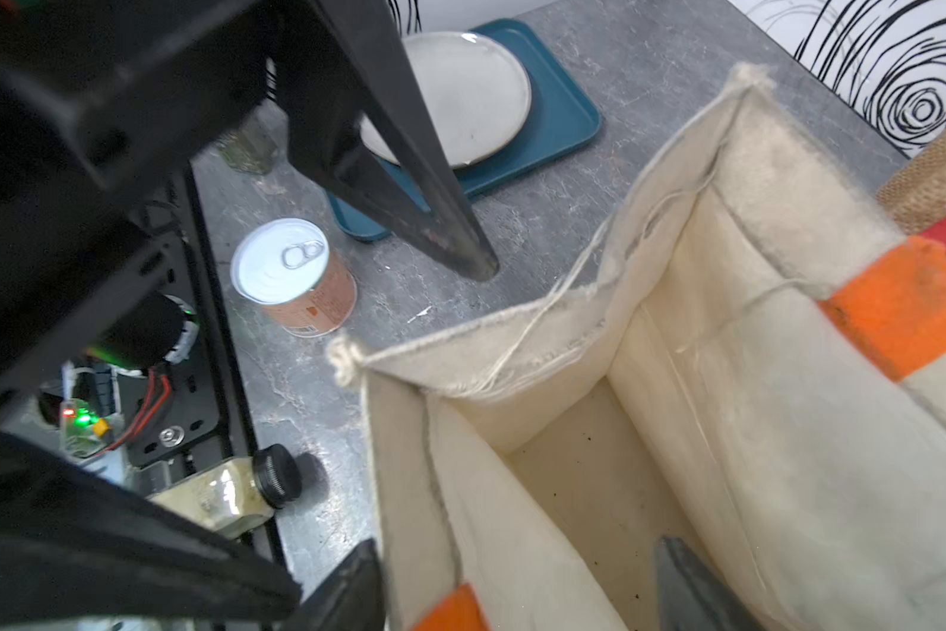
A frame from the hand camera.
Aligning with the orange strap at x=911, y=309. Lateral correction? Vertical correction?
It needs 0.114 metres right and 0.041 metres up.
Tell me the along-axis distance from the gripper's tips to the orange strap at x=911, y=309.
Approx. 0.046 metres.
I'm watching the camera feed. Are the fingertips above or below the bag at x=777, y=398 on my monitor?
In the image, the fingertips are below the bag at x=777, y=398.
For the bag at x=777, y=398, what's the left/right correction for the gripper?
0.097 metres right to line up with the bag at x=777, y=398.
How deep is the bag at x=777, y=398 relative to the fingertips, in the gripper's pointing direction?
Estimated 0.065 metres.
